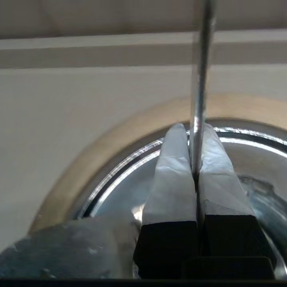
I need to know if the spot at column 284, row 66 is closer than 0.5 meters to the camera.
yes
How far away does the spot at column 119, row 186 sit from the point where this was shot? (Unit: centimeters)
21.5 centimeters
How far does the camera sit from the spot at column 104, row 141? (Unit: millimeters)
237 millimeters
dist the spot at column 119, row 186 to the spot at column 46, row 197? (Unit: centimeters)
6.1 centimeters
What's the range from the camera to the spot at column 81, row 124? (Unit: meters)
0.265 meters
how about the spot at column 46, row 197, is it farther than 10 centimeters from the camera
yes
